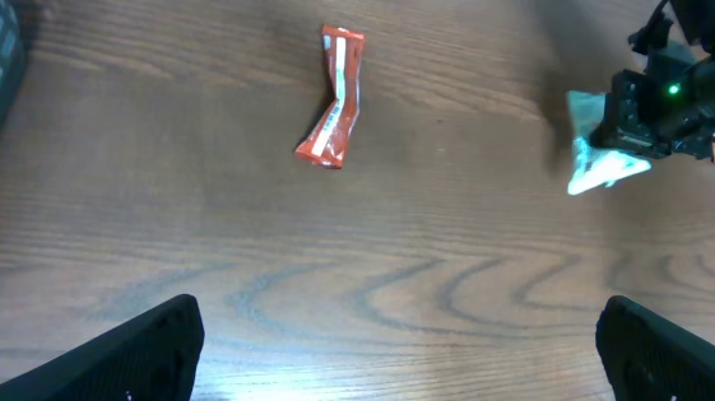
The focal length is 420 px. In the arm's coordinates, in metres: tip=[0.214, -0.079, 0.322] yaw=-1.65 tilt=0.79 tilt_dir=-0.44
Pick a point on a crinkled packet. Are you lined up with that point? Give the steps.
Crinkled packet: at (604, 166)
Spot straight below the gripper: (277, 293)
Gap right in the image ≈ 0.320 m
Gap up in the image ≈ 0.137 m
Image right, in the arm's axes = (cos(yaw), sin(yaw)) = (cos(-1.65), sin(-1.65)) = (-0.079, -0.997)
Image up, in the arm's axes = (-sin(yaw), cos(yaw)) = (0.997, -0.079)
Move = gap right × image right + gap up × image up = 0.320 × (-0.079, -0.997) + 0.137 × (0.997, -0.079) = (0.111, -0.330) m
New position = tip + move = (0.214, -0.079) + (0.111, -0.330) = (0.325, -0.409) m
Distance to move = √(0.111² + (-0.330)²) = 0.348 m
Lined up (within 0.02 m)? 0.348 ≥ 0.02, so no
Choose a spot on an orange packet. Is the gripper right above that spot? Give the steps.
Orange packet: at (324, 147)
Spot straight below the gripper: (277, 293)
Gap right in the image ≈ 0.031 m
Gap up in the image ≈ 0.147 m
Image right, in the arm's axes = (cos(yaw), sin(yaw)) = (cos(-1.65), sin(-1.65)) = (-0.079, -0.997)
Image up, in the arm's axes = (-sin(yaw), cos(yaw)) = (0.997, -0.079)
Move = gap right × image right + gap up × image up = 0.031 × (-0.079, -0.997) + 0.147 × (0.997, -0.079) = (0.144, -0.043) m
New position = tip + move = (0.214, -0.079) + (0.144, -0.043) = (0.358, -0.122) m
Distance to move = √(0.144² + (-0.043)²) = 0.150 m
Lined up (within 0.02 m)? 0.150 ≥ 0.02, so no
